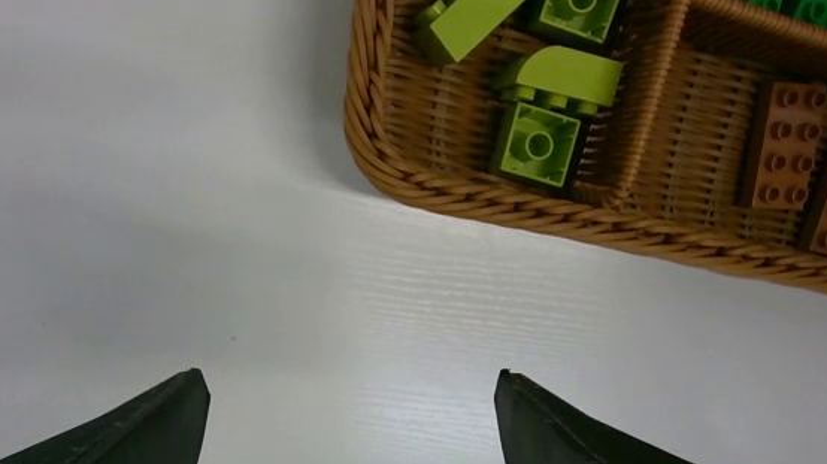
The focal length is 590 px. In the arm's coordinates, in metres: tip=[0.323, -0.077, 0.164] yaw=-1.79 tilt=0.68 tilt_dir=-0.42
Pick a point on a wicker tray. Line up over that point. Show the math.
Wicker tray: at (654, 191)
Going straight down, the gripper lands at: (312, 283)
Gap right in the image ≈ 0.183 m
Gap up in the image ≈ 0.044 m
Image right, in the arm's axes = (cos(yaw), sin(yaw)) = (cos(-1.79), sin(-1.79)) = (-0.217, -0.976)
Image up, in the arm's axes = (-sin(yaw), cos(yaw)) = (0.976, -0.217)
Move = gap right * image right + gap up * image up = 0.183 * (-0.217, -0.976) + 0.044 * (0.976, -0.217) = (0.003, -0.188) m
Target = tip + move = (0.323, -0.077) + (0.003, -0.188) = (0.326, -0.265) m
Length of the move = sqrt(0.003^2 + (-0.188)^2) = 0.188 m
Lined up to begin with (within 0.02 m)? 0.188 >= 0.02, so no
